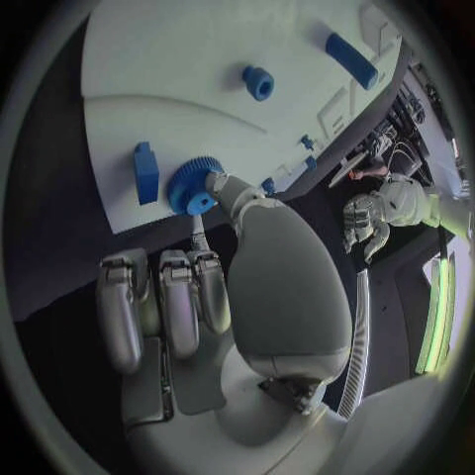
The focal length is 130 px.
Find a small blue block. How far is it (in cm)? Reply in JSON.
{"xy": [146, 173], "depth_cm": 5.8}
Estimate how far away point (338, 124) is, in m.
0.157
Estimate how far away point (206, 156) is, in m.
0.110
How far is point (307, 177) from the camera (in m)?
0.391
